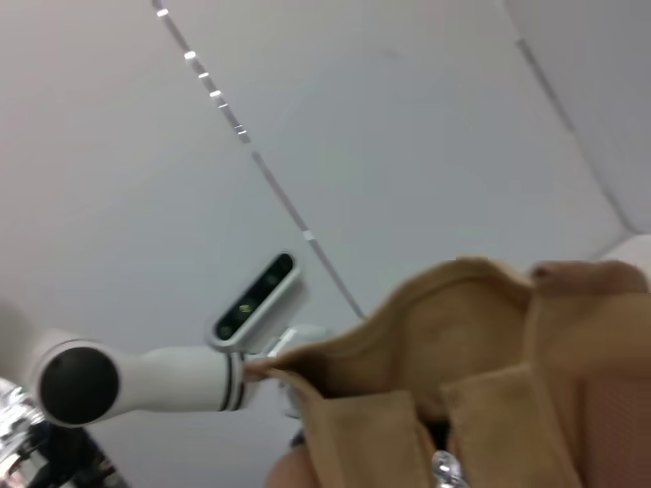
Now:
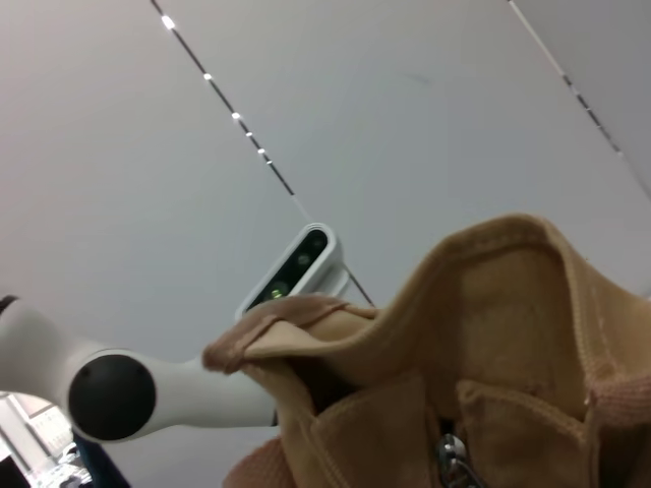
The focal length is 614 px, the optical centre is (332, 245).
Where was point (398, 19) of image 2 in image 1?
out of view
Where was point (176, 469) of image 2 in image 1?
[141, 422]
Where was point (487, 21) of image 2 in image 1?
out of view
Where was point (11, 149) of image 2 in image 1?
out of view
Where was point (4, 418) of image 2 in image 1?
out of view
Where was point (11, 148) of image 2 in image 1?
out of view
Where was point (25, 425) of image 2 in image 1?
out of view
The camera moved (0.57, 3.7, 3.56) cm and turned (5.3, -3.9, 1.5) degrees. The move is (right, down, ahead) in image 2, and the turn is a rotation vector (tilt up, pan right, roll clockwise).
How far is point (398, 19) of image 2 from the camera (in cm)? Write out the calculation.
Same point in image 1: out of view, so can't triangulate
Estimated depth ~ 86.4 cm
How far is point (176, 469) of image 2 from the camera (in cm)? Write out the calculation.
Same point in image 1: (141, 422)
Lens distortion: small
Corrected for the turn = (141, 422) rotated by (-5.3, 3.9, -1.5) degrees = (186, 486)
Shift in y = 486 - 469 = 17 px
Pixels from centre = 486 - 245 = 241 px
Depth = (focal length * move down - pixels from centre * move ahead) / shift = (614 * 3.7 - 241 * 3.56) / 17 = (2271.8 - 857.96) / 17 = 1413.84 / 17 = 83.2 cm
